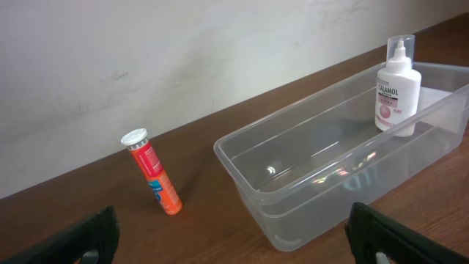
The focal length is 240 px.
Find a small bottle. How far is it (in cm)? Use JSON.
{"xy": [399, 79], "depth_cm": 32.4}
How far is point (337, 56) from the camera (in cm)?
69.7
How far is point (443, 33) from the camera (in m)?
0.681
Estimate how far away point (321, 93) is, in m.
0.334
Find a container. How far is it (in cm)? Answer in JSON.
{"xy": [311, 160], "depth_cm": 36.9}
